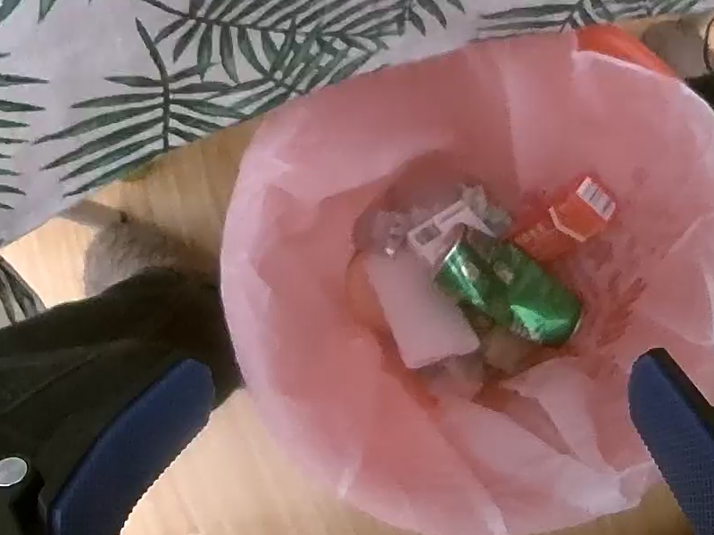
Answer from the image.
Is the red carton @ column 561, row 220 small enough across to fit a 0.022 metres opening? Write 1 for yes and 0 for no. 0
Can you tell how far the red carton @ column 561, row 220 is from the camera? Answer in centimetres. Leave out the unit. 41.9
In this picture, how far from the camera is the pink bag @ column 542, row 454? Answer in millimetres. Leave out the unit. 292
